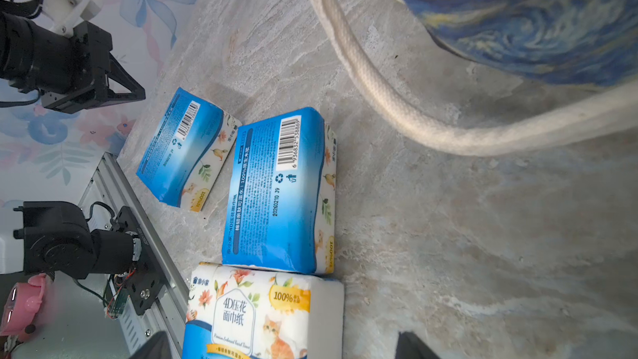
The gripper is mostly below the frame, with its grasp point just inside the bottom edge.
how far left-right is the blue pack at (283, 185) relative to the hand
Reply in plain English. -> Seen from the wrist camera, the blue pack at (283, 185) is offset from the fingertips by 0.7 centimetres to the left.
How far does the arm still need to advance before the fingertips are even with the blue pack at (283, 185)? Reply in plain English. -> The forward distance from the fingertips along the tool axis to the blue pack at (283, 185) is 14.5 centimetres.
